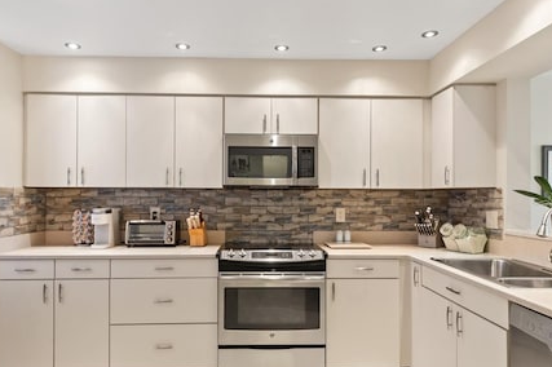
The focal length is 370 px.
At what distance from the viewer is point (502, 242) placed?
275 centimetres

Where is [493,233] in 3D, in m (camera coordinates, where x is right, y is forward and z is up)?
(1.66, 2.87, -0.39)

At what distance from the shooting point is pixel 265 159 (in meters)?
3.09

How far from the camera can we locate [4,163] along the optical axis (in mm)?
2782

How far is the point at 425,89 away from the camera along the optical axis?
3.22 meters

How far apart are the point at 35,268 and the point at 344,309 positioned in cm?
229

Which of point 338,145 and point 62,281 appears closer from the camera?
point 62,281

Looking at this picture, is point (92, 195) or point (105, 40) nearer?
point (105, 40)

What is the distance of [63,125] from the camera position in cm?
305

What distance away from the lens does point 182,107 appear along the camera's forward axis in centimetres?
313

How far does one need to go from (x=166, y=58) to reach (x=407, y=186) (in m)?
2.29

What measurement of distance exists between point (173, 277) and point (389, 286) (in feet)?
5.31

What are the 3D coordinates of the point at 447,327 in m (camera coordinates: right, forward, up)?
(1.02, 2.21, -0.86)

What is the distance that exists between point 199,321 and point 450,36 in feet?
9.01

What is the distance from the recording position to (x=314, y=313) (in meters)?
2.74

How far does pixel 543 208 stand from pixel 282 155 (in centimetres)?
201

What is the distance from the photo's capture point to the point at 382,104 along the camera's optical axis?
10.6 ft

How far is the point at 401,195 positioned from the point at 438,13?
1624 mm

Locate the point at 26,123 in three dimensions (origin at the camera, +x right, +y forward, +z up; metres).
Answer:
(-2.04, 3.04, 0.49)

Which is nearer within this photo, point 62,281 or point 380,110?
point 62,281

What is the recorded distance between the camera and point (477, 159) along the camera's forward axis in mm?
2861
